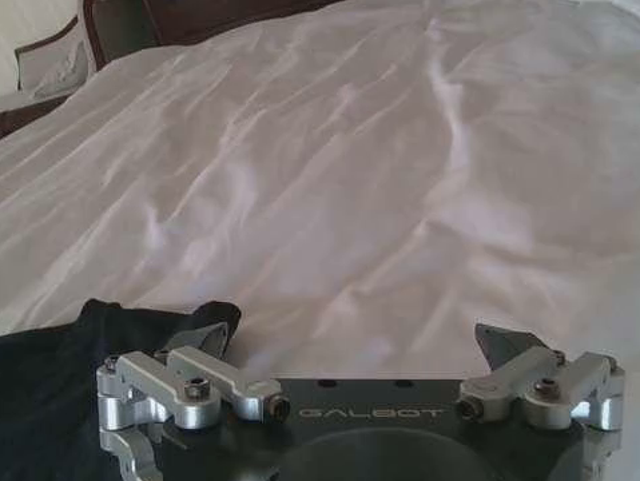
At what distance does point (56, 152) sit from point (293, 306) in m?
0.638

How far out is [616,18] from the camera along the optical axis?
0.591 m

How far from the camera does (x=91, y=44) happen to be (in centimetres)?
266.9

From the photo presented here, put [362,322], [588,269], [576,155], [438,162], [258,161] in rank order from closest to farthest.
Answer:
[588,269] → [362,322] → [576,155] → [438,162] → [258,161]

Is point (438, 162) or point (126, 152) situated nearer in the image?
point (438, 162)

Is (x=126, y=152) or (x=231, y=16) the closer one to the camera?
(x=126, y=152)

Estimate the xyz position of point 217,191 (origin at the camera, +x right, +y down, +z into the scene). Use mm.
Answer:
(-102, -48, 518)

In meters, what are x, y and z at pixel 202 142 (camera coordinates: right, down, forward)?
(-0.155, -0.130, 0.687)

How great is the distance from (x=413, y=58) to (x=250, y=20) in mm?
2248

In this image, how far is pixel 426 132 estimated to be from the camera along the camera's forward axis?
0.516 meters

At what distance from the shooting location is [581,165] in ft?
1.241

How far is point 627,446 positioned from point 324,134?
42.7 centimetres

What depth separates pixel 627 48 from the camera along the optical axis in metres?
0.518

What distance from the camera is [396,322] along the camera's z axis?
32.0 cm

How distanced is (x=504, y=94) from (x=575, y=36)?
153mm

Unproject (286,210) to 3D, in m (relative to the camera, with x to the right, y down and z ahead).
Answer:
(-0.029, -0.026, 0.452)

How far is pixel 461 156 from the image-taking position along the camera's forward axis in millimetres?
443

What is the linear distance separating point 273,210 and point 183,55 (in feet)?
3.175

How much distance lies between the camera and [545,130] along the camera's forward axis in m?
0.434

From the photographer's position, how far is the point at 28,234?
1.903 ft

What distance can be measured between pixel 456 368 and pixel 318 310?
10.9 cm

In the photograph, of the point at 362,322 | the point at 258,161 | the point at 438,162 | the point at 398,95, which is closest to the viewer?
the point at 362,322

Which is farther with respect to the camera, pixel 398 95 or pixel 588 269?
pixel 398 95
